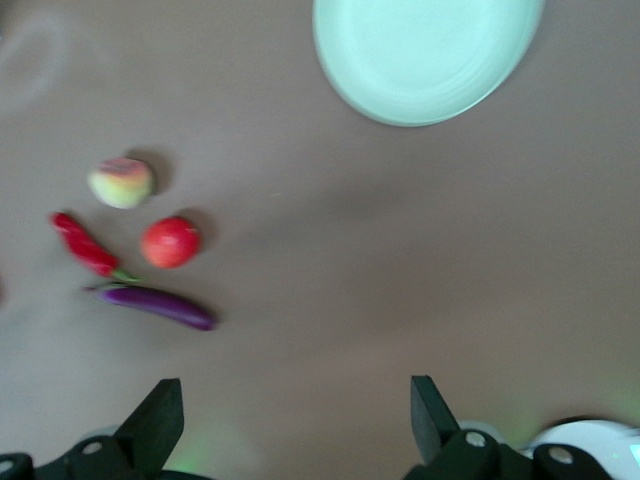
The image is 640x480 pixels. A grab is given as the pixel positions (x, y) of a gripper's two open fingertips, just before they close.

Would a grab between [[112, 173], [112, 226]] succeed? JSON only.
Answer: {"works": false, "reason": "finger_hits_object"}

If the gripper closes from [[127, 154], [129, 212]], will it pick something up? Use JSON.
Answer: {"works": true}

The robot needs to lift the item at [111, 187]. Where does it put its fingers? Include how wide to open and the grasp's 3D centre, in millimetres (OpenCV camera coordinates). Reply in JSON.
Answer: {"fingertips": [[124, 155], [125, 209]], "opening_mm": 85, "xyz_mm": [-287, -84, 558]}

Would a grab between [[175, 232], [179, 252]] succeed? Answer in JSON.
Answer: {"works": false, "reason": "too_narrow"}

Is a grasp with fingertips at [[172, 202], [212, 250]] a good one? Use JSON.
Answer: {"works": false, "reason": "slips"}

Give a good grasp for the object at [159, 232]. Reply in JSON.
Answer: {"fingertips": [[153, 217], [192, 264]]}

